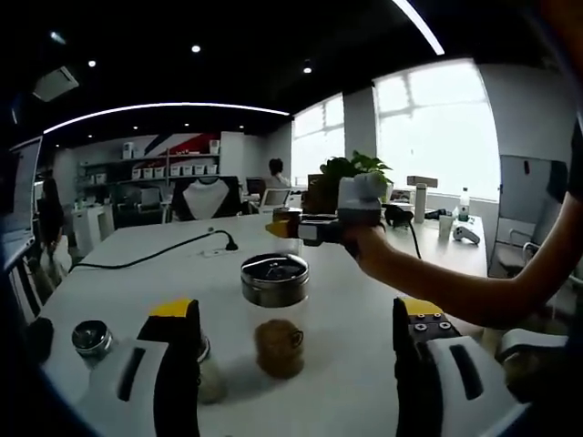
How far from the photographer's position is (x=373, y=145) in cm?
248.6

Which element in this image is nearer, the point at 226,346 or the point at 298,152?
the point at 226,346

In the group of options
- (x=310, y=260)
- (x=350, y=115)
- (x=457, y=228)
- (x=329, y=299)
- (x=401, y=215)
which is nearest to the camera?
(x=329, y=299)

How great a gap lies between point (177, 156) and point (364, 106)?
4.367 meters

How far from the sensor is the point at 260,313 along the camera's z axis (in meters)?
0.131

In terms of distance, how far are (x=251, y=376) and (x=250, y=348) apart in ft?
0.145

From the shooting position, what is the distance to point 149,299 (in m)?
0.238

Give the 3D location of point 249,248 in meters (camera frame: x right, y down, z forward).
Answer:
(-0.145, 0.091, 0.550)

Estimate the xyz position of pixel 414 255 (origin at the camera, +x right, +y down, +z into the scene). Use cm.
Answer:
(33.6, 11.0, 47.2)

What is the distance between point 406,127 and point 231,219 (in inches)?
95.98

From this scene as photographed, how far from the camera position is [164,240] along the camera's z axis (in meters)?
0.572

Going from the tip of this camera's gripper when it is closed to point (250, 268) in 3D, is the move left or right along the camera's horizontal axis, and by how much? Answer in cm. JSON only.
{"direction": "left", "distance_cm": 3.4}

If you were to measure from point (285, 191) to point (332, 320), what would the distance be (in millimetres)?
2442

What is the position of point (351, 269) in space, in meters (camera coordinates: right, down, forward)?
(0.120, 0.118, 0.415)

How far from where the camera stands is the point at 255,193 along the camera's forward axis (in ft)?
10.382

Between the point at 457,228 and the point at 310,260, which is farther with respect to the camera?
the point at 457,228

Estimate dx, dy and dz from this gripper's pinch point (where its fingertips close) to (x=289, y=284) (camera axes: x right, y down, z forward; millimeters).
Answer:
(-4, -4, 2)

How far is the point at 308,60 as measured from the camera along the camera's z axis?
205.8 cm

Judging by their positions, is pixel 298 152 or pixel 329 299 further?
pixel 298 152

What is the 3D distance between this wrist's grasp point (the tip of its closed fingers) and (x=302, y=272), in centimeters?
1.7

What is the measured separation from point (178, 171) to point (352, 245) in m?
4.973

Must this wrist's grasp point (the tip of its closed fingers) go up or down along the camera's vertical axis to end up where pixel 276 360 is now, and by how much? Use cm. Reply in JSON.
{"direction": "down", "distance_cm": 7.9}

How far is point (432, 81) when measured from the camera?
1563mm

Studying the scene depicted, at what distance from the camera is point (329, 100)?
314.2 centimetres

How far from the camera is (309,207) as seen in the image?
1194 mm

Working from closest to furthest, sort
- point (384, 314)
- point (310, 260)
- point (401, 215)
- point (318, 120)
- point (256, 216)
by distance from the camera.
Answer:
1. point (384, 314)
2. point (310, 260)
3. point (401, 215)
4. point (256, 216)
5. point (318, 120)

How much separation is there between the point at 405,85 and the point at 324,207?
7.838 feet
